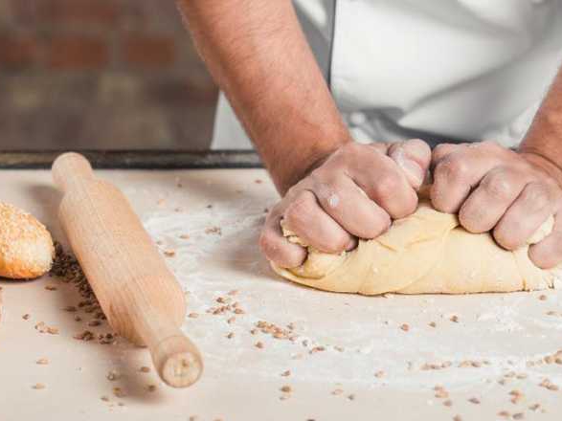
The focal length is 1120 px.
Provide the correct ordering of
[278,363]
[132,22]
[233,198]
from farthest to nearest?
[132,22], [233,198], [278,363]

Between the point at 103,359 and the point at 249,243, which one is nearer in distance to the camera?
the point at 103,359

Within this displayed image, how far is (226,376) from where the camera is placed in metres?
0.98

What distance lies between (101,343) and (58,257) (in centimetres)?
25

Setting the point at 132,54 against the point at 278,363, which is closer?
the point at 278,363

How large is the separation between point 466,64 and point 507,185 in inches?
21.0

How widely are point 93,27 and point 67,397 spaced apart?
2440 millimetres

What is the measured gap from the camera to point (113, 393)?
37.2 inches

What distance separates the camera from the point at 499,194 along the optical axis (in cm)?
119

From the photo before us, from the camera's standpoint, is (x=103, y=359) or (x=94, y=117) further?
(x=94, y=117)

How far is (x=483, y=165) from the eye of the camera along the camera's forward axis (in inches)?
47.7

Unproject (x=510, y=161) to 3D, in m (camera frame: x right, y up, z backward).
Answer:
(0.25, 0.05, -1.23)

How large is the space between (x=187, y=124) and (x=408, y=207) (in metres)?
2.21

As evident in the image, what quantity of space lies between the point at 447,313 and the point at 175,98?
7.49 ft

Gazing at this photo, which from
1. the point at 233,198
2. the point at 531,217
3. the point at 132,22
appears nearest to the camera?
the point at 531,217

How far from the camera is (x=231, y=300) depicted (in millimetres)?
1157

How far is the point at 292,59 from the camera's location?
1.45m

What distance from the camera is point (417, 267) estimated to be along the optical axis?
3.83 ft

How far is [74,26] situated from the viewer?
10.6 feet

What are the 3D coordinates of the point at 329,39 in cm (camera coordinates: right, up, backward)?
(8, 27, -174)

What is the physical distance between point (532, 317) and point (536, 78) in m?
0.70

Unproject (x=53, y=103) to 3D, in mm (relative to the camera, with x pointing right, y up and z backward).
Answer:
(-686, 321, -3340)

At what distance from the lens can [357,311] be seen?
1.14 m
